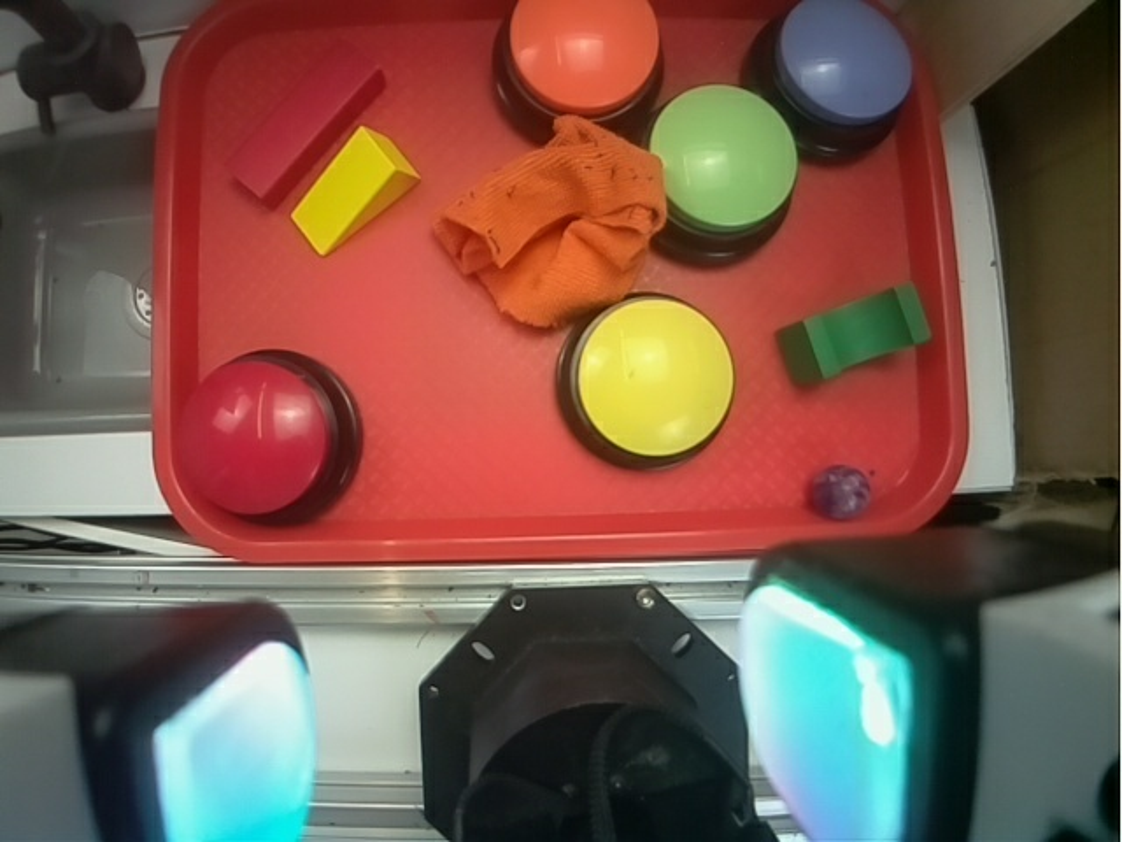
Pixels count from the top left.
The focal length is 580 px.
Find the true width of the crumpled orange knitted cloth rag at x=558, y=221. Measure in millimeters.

97

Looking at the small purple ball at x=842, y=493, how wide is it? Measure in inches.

1.1

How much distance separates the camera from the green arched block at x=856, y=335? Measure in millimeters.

282

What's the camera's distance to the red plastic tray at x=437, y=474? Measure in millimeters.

288

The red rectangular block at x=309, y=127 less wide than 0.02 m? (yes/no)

No.

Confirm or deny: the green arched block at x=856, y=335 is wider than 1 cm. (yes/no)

Yes.

